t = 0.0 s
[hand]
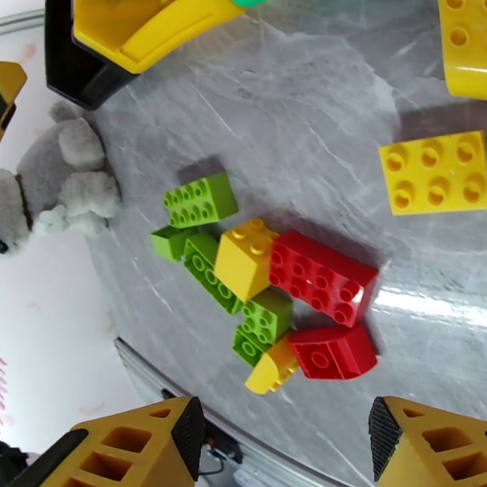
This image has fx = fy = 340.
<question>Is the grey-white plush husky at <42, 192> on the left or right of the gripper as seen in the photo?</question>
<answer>left</answer>
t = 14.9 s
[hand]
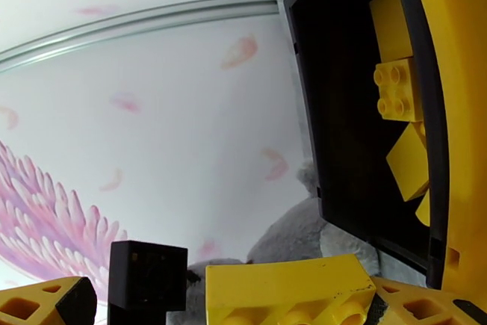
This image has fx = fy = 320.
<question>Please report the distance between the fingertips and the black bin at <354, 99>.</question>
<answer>approximately 144 millimeters</answer>
